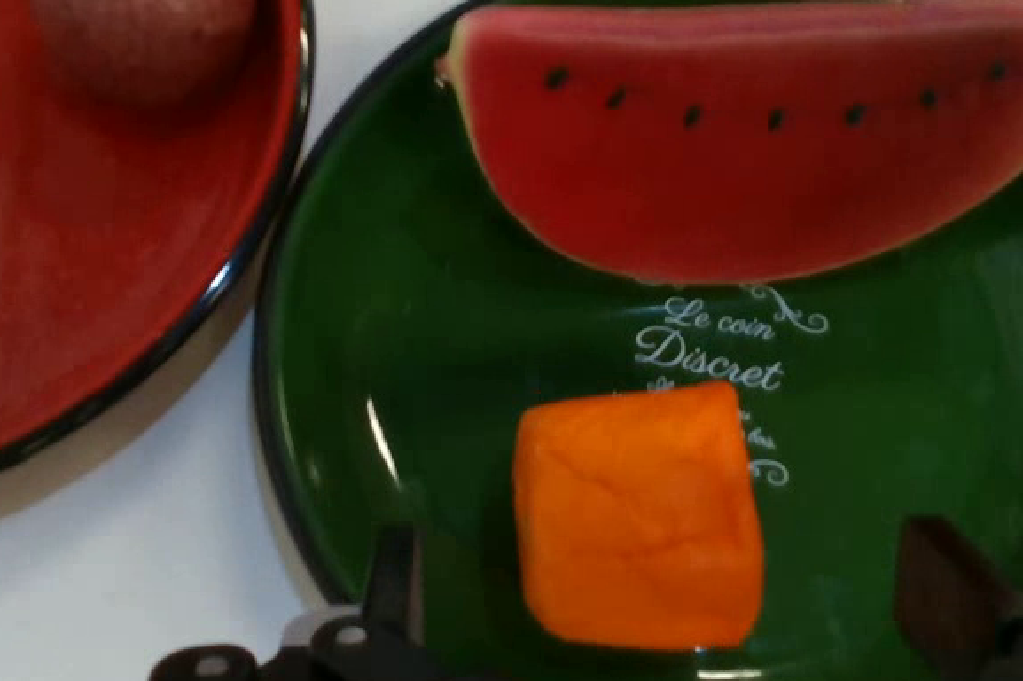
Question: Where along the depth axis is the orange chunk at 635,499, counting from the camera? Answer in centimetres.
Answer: 21.8 cm

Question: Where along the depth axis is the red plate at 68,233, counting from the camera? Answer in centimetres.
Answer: 30.6 cm

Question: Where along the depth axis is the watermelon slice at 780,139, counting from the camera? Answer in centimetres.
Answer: 24.9 cm

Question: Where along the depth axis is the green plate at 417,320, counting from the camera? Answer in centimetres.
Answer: 29.0 cm

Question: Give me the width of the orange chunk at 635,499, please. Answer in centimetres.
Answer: 4.8 cm

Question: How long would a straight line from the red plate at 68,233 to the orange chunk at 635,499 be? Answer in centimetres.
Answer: 18.2 cm

